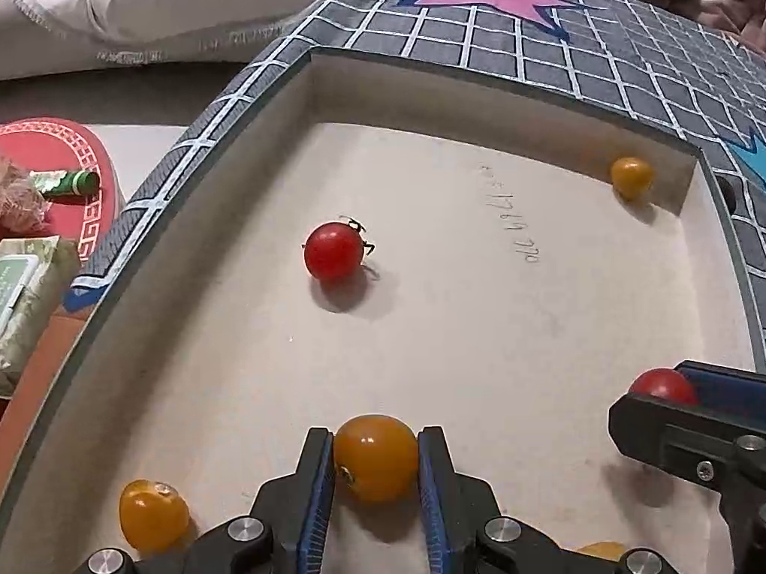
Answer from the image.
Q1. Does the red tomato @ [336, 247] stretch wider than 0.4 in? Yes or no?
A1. yes

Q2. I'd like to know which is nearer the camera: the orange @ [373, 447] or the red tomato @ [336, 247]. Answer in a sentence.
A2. In the depth comparison of the orange @ [373, 447] and the red tomato @ [336, 247], the closer one is the orange.

